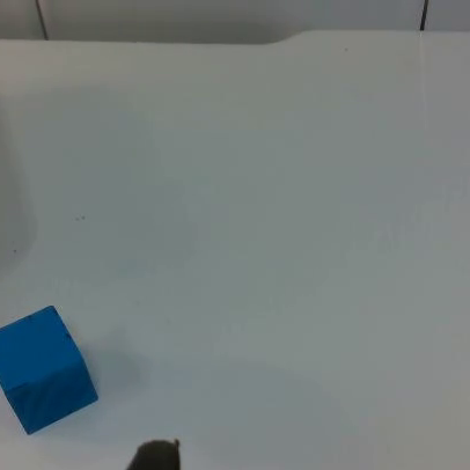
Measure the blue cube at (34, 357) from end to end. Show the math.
Physical span ≈ 6.8 cm
Edge pixels: (16, 320), (64, 417)
Apparent span = √((64 - 16)² + (417 - 320)²) = 108 px
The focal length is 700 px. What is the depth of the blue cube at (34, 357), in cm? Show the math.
Depth = focal length · physical span / apparent span = 700 · 6.8 / 108 = 44.1 cm
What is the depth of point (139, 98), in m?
0.665
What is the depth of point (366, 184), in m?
0.570
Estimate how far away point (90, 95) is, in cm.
67.3
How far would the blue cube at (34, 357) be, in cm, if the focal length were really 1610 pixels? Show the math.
Depth = focal length · physical span / apparent span = 1610 · 6.8 / 108 = 101.4 cm
